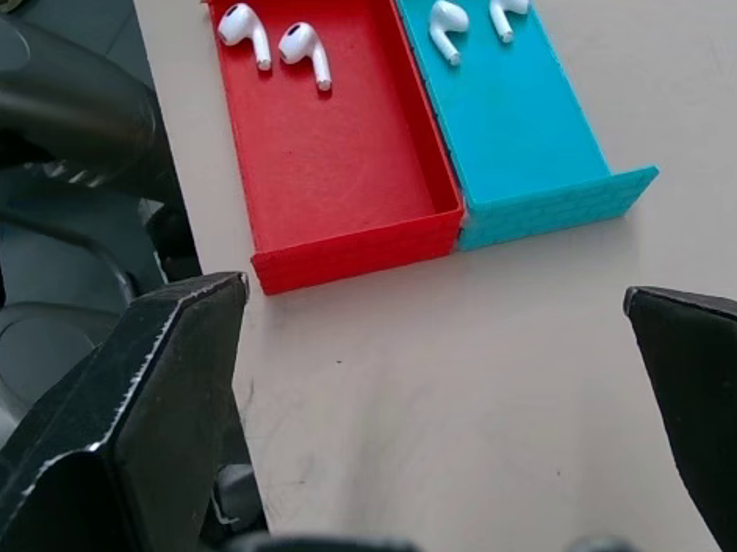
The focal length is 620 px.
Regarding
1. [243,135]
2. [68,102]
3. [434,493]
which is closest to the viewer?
[434,493]

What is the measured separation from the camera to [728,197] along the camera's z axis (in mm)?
247

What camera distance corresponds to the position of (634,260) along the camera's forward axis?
0.771 feet

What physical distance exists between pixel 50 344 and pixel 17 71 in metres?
0.192

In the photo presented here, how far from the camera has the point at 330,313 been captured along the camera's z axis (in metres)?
0.227

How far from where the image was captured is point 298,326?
0.738ft

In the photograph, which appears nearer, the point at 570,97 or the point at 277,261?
the point at 277,261

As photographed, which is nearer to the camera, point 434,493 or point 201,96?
point 434,493

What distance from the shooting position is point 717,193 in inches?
9.74

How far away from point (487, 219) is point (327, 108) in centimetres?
8.8

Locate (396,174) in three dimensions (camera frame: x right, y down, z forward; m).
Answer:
(0.012, -0.041, 0.247)

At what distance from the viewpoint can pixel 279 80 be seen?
264mm

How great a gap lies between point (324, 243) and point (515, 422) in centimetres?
8.9

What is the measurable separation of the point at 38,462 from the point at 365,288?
0.578ft

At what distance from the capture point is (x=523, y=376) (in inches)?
8.56

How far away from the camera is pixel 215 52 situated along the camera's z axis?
0.902ft

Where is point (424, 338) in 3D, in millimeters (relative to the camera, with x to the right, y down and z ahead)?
(21, 22, 223)

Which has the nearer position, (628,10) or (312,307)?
(312,307)

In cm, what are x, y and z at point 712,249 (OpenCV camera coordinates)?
(13.7, -1.1, 23.7)

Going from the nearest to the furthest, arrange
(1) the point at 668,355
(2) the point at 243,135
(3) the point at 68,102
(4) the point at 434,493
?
(1) the point at 668,355 < (4) the point at 434,493 < (2) the point at 243,135 < (3) the point at 68,102

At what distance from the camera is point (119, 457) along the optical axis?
5.9cm

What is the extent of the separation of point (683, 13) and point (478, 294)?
18.5 cm

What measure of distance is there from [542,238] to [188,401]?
188 millimetres
